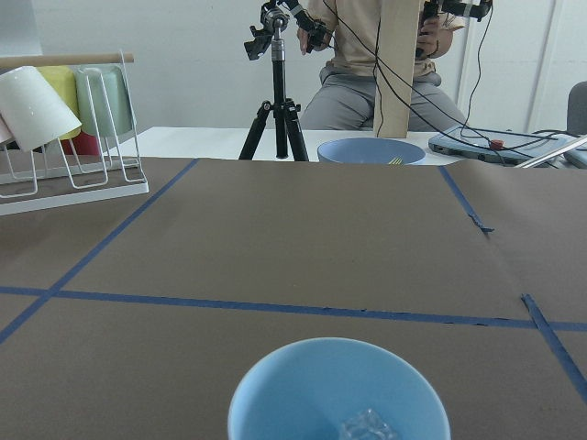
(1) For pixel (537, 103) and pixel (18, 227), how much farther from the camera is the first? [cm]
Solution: Roughly 191.7 cm.
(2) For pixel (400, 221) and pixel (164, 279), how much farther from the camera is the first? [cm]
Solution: Roughly 10.6 cm.
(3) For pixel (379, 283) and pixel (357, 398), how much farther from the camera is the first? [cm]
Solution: Roughly 18.7 cm.
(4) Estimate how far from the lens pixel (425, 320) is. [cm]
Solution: Somewhere near 33.2 cm.
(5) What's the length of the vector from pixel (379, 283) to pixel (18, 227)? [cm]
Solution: 40.5 cm
